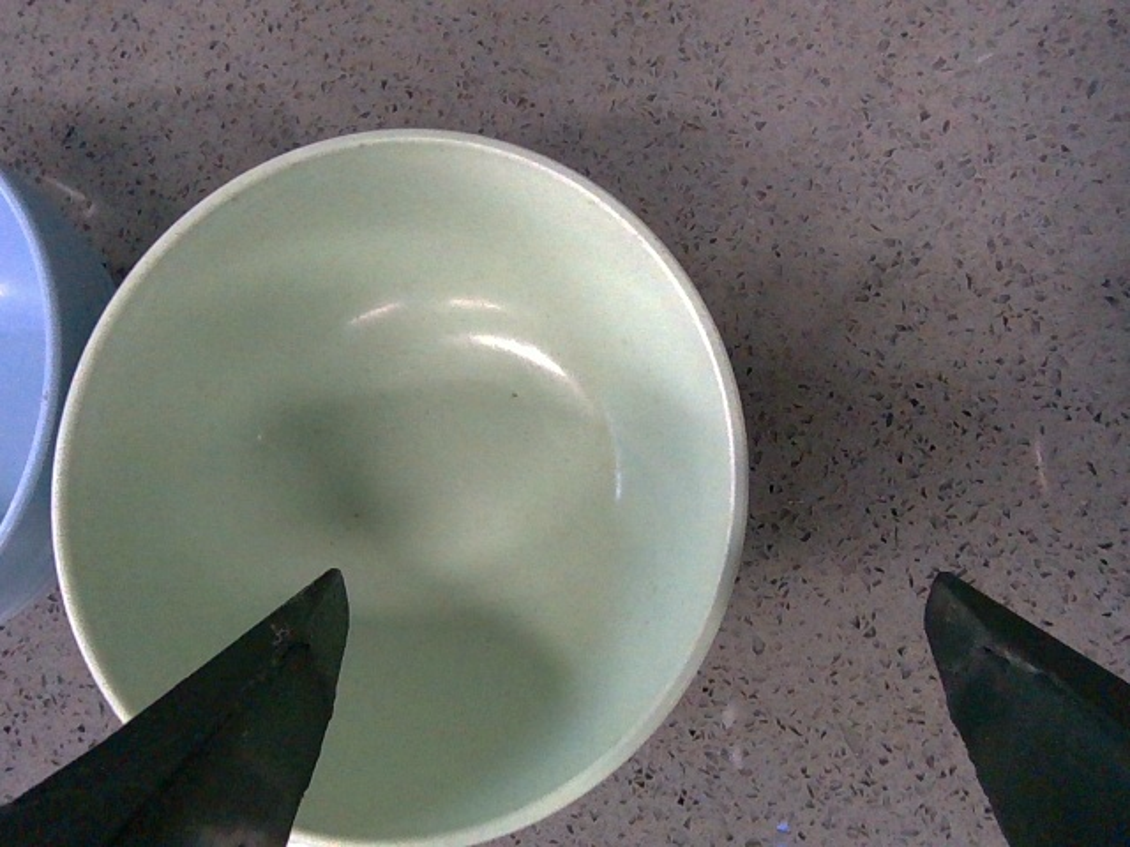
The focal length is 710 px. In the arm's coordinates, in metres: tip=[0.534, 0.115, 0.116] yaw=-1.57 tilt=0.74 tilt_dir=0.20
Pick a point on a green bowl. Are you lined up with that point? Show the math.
Green bowl: at (410, 362)
Going straight down, the gripper lands at: (645, 582)
Offset right in the image ≈ -0.062 m
Offset up in the image ≈ 0.056 m
Image right, in the arm's axes = (cos(yaw), sin(yaw)) = (cos(-1.57), sin(-1.57)) = (0.001, -1.000)
Image up, in the arm's axes = (-sin(yaw), cos(yaw)) = (1.000, 0.001)
Move = offset right · image right + offset up · image up = -0.062 · (0.001, -1.000) + 0.056 · (1.000, 0.001) = (0.056, 0.062) m
New position = tip + move = (0.534, 0.115) + (0.056, 0.062) = (0.590, 0.177) m
Distance to move = √(0.056² + 0.062²) = 0.084 m
Lined up (within 0.02 m)? 0.084 ≥ 0.02, so no
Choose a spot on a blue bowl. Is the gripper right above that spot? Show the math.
Blue bowl: at (57, 290)
Going straight down, the gripper lands at: (645, 582)
Offset right in the image ≈ -0.118 m
Offset up in the image ≈ 0.057 m
Image right, in the arm's axes = (cos(yaw), sin(yaw)) = (cos(-1.57), sin(-1.57)) = (0.001, -1.000)
Image up, in the arm's axes = (-sin(yaw), cos(yaw)) = (1.000, 0.001)
Move = offset right · image right + offset up · image up = -0.118 · (0.001, -1.000) + 0.057 · (1.000, 0.001) = (0.057, 0.118) m
New position = tip + move = (0.534, 0.115) + (0.057, 0.118) = (0.591, 0.233) m
Distance to move = √(0.057² + 0.118²) = 0.131 m
Lined up (within 0.02 m)? 0.131 ≥ 0.02, so no
